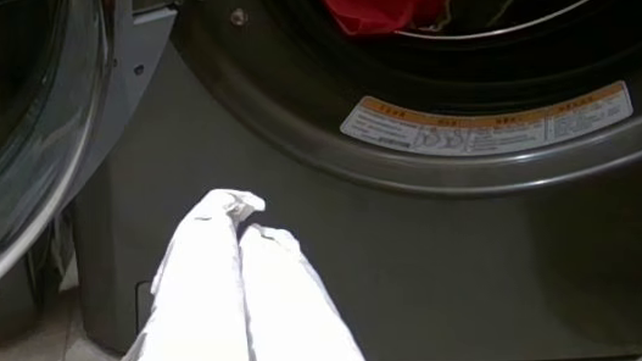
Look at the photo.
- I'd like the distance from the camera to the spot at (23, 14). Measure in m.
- 0.445 meters.
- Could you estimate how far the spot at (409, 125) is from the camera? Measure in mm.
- 699 millimeters.
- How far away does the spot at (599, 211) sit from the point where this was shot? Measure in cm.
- 76.3 centimeters.
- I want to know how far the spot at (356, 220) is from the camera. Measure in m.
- 0.726 meters.
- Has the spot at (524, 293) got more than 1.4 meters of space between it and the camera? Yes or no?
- No.
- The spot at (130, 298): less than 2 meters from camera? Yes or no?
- Yes.
